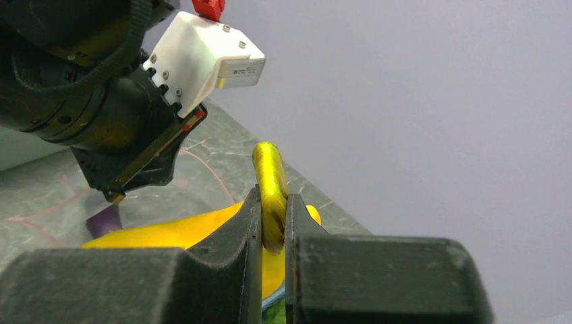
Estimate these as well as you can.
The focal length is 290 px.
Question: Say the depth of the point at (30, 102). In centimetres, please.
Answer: 14.1 centimetres.

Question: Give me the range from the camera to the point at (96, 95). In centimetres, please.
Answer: The point at (96, 95) sits about 16.7 centimetres away.

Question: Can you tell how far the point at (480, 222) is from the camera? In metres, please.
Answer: That's 0.645 metres.

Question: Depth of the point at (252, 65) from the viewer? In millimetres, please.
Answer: The camera is 207 millimetres from the point at (252, 65).

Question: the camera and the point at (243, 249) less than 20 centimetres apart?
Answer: Yep.

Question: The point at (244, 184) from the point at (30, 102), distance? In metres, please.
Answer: About 0.558 metres apart.

